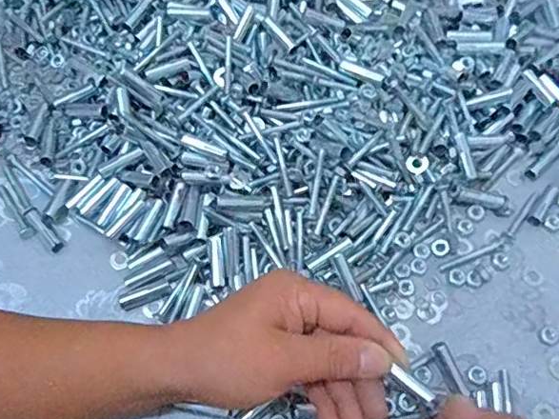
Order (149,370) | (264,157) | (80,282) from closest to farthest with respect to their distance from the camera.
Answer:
(149,370)
(80,282)
(264,157)

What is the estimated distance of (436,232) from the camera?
0.448 metres

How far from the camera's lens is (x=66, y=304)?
15.50 inches

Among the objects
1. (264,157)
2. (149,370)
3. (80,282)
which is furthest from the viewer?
(264,157)

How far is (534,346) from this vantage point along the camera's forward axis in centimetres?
42.0

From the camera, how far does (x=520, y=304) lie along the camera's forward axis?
0.434 meters

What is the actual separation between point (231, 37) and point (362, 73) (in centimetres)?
11.7

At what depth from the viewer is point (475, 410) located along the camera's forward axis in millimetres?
284

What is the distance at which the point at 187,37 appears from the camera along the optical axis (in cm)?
47.2

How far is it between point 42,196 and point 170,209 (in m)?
0.113

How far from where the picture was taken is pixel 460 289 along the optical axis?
435 mm

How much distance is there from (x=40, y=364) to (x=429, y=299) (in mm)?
285

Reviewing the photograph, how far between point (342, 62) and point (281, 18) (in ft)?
0.258

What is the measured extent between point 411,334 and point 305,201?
0.130m

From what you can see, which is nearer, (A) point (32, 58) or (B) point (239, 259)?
(B) point (239, 259)

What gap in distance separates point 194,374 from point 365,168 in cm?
23.1

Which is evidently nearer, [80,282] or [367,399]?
[367,399]

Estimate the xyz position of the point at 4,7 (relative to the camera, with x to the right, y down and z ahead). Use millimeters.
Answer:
(-271, -199, 507)

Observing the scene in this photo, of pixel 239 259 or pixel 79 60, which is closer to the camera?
pixel 239 259

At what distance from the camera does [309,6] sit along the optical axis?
503 mm

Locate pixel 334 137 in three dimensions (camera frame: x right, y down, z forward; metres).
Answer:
(0.044, -0.058, 0.444)

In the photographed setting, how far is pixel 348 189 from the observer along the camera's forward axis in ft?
1.450

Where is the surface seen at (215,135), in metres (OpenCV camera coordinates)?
(-0.053, -0.061, 0.438)
